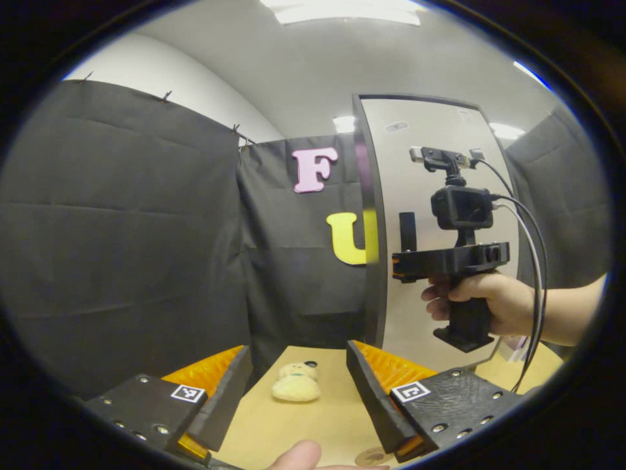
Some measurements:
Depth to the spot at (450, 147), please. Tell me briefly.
Roughly 37.6 centimetres.
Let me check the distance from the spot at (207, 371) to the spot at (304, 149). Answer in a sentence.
The distance is about 147.7 centimetres.
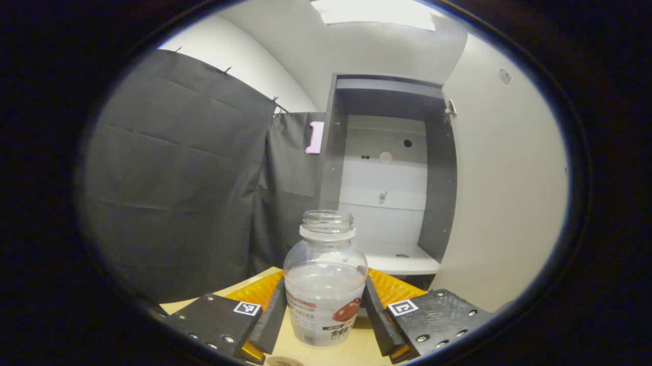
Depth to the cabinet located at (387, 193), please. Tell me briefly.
Roughly 35.9 centimetres.
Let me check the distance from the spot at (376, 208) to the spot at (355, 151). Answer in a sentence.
The distance is about 16.1 centimetres.
